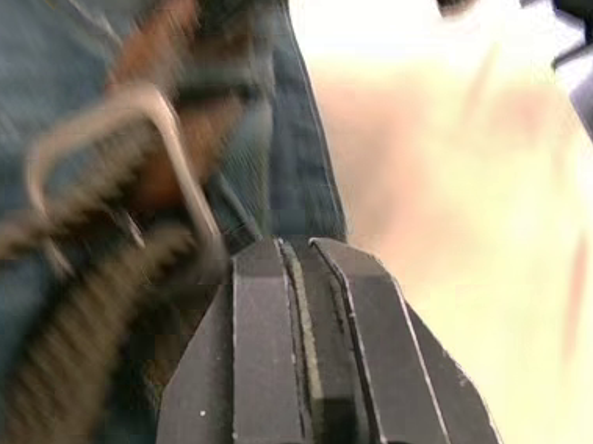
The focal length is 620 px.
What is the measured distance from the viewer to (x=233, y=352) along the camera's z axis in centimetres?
6.4

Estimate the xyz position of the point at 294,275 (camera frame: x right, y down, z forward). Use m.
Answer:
(0.000, 0.007, 0.075)

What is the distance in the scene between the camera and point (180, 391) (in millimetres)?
60

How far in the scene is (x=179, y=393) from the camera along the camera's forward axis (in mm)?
60

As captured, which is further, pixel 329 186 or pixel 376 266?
pixel 329 186

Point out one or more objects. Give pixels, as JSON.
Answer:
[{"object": "buckle", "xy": [165, 122]}]

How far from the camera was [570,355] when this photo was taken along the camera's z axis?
225 millimetres

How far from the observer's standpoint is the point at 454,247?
246 millimetres

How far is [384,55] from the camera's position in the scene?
13.60 inches

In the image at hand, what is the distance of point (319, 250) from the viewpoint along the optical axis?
0.264 feet

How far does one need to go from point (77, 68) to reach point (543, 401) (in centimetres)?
20.4

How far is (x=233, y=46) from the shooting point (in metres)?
0.16

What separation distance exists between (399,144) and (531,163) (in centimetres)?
7.5

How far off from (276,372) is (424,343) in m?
0.02

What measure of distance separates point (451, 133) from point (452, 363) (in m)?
0.26

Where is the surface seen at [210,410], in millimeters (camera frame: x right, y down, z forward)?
(-9, 18, 59)

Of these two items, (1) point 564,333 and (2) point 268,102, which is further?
(1) point 564,333

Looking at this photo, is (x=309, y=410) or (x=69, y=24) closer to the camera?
(x=309, y=410)
